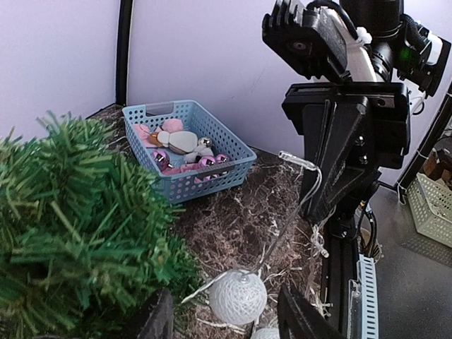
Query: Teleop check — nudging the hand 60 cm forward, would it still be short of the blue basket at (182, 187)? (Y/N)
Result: N
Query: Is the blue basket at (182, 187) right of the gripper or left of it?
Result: Left
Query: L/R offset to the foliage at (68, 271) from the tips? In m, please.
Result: Left 0.06 m
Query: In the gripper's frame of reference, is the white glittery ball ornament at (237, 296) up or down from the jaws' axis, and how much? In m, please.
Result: Down 0.07 m
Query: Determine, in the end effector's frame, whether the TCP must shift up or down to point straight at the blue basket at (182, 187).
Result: Down
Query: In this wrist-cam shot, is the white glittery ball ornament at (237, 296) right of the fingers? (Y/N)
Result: Y
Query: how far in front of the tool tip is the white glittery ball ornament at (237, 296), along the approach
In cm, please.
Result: 6 cm
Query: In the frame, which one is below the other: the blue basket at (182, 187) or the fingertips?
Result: The fingertips
